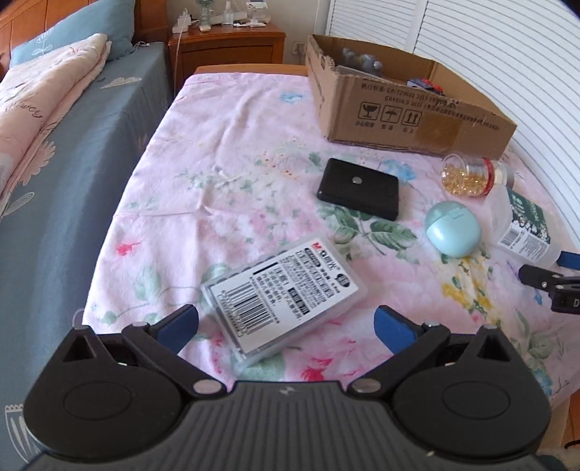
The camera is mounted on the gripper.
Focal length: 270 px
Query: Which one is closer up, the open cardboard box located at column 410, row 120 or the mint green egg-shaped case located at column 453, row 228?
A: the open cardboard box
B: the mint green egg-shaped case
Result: B
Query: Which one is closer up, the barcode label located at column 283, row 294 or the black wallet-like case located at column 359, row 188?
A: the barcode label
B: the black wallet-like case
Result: A
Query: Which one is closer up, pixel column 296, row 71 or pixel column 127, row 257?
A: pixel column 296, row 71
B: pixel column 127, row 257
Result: B
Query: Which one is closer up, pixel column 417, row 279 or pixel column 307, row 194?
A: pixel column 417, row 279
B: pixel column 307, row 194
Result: A
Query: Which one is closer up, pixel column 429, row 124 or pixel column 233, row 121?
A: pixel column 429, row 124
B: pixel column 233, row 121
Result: A
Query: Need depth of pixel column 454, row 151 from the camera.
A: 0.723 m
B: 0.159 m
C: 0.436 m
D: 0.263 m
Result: D
